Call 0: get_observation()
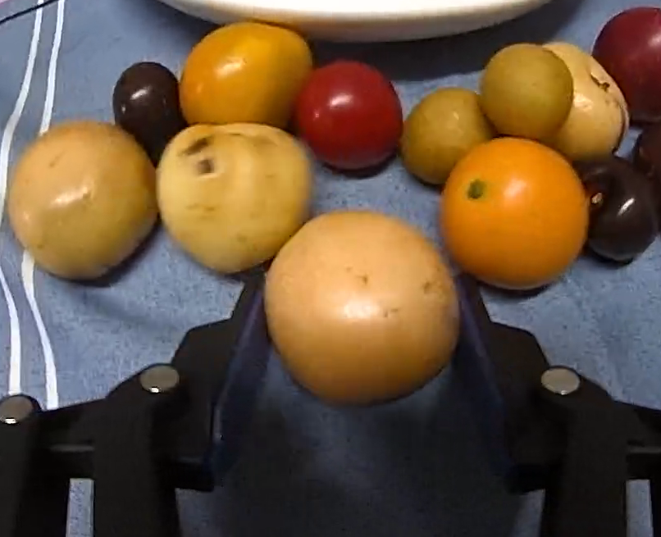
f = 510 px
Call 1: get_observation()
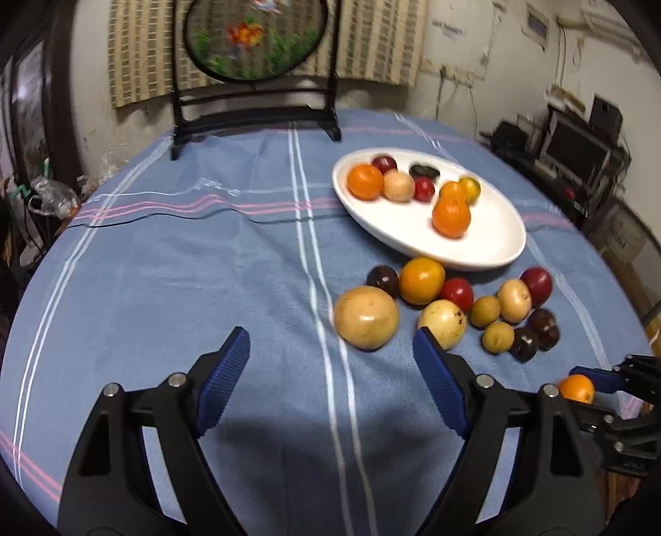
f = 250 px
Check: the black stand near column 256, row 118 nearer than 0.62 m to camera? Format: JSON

{"result": true}

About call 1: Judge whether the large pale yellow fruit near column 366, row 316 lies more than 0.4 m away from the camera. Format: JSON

{"result": false}

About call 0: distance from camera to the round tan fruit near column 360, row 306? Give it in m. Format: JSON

{"result_m": 0.099}

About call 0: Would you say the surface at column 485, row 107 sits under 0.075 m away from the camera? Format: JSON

{"result": false}

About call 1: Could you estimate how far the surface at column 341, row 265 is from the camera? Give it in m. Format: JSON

{"result_m": 0.233}

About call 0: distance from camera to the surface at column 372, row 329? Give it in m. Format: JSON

{"result_m": 0.099}

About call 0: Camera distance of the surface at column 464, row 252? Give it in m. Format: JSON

{"result_m": 0.115}

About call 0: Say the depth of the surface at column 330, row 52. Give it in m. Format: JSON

{"result_m": 0.165}

